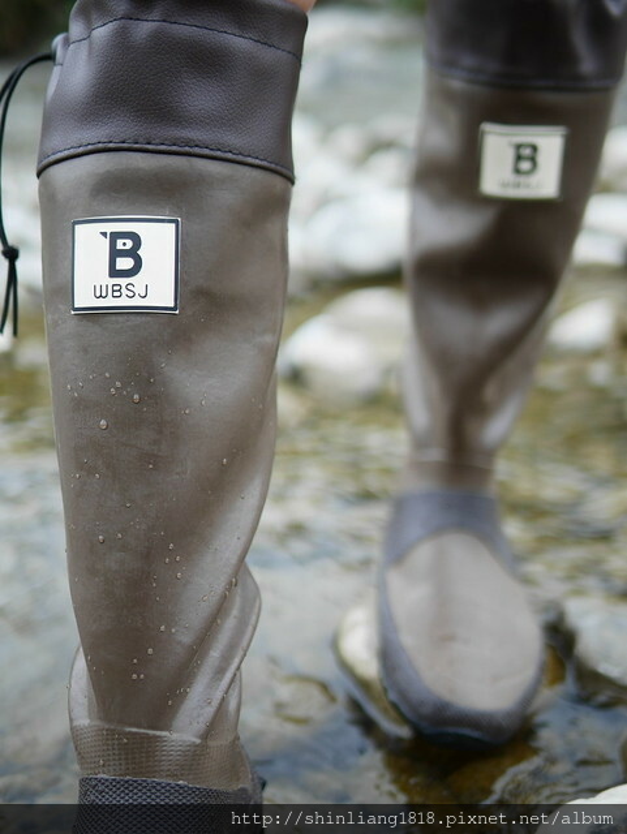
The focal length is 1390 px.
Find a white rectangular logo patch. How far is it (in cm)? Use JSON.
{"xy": [125, 265], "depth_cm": 84.8}
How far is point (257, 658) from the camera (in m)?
1.154
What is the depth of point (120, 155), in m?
0.843
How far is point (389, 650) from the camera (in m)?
1.110
